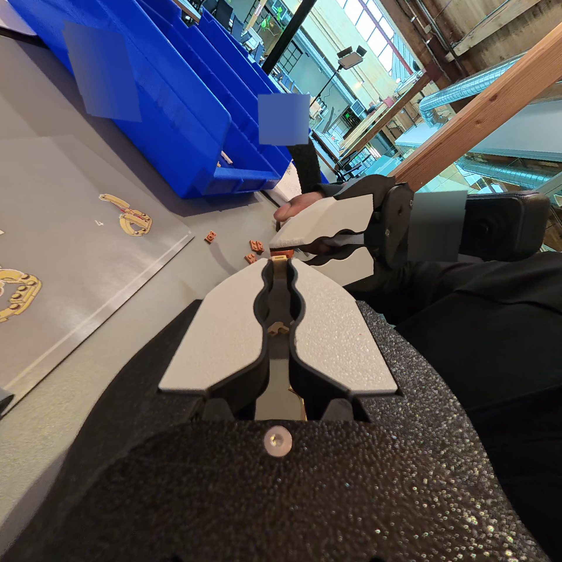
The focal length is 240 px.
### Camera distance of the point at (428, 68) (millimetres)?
4322 mm

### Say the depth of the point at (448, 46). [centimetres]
387.7 cm

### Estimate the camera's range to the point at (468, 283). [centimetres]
32.6 cm

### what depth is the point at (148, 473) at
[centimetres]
4.5 cm

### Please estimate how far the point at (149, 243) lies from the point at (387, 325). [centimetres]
18.6 cm

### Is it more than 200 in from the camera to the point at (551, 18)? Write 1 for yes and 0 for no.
0

